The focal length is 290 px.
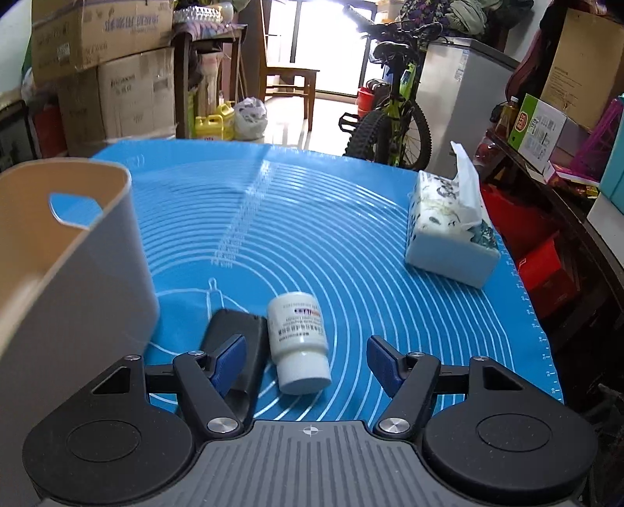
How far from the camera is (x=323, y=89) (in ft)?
8.550

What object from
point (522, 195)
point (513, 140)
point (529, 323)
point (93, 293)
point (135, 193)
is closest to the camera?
point (93, 293)

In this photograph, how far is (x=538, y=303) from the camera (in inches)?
24.15

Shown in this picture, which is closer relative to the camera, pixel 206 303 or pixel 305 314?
pixel 305 314

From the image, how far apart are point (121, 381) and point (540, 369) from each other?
1.046ft

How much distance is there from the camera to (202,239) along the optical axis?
276 millimetres

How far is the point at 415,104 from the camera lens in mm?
1072

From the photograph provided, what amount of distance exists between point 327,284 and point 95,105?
90.1 cm

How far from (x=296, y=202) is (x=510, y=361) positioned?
0.944ft

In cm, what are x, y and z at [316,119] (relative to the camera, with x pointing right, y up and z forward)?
(3.7, 121.5, 205.4)

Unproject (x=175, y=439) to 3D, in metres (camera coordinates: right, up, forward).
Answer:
(-0.029, -0.034, 0.049)

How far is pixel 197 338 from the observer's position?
202 mm

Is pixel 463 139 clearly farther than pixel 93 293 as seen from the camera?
Yes

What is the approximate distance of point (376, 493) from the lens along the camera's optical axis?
3.9 centimetres

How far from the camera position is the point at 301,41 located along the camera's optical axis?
220.9cm

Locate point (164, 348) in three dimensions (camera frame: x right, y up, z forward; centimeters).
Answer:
(-10.8, -5.4, 19.1)

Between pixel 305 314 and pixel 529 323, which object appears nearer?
pixel 305 314

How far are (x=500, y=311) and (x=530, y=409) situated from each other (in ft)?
0.808

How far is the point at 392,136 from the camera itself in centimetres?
72.9

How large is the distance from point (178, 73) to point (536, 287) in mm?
1437

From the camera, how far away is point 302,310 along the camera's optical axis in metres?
0.188

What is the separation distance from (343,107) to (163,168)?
2.570 m

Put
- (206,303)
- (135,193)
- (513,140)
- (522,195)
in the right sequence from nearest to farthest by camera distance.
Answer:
1. (206,303)
2. (135,193)
3. (513,140)
4. (522,195)
